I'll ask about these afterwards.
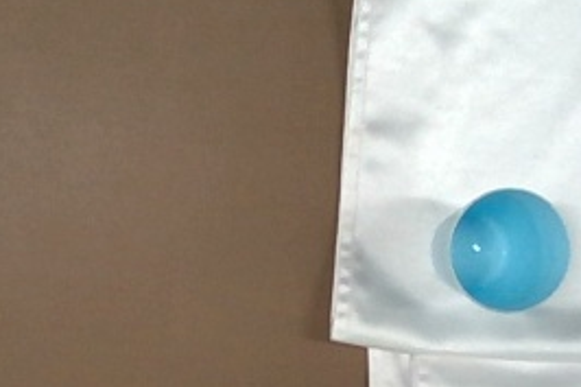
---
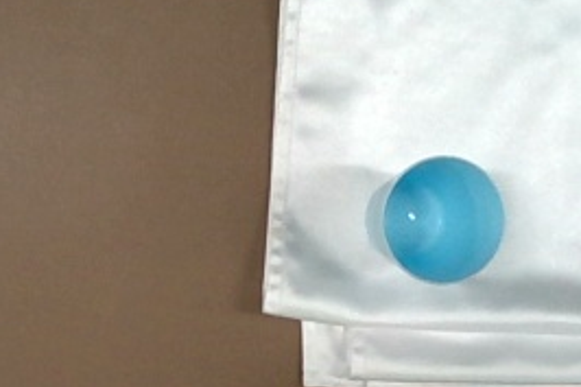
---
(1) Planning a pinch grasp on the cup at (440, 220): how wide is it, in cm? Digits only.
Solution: 7.5
